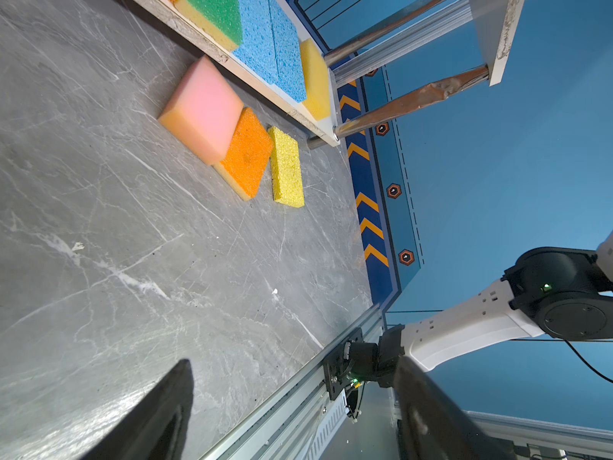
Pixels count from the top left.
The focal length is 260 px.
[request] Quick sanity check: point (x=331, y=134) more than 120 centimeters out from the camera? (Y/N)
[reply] N.
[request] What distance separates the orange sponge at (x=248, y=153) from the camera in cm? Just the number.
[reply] 35.1
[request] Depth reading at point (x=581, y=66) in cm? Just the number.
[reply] 62.4
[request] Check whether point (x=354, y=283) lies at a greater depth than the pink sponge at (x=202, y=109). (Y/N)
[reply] Y.
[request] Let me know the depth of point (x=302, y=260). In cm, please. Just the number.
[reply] 47.3
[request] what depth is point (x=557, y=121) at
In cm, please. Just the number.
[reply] 64.4
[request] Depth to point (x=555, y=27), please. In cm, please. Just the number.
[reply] 64.5
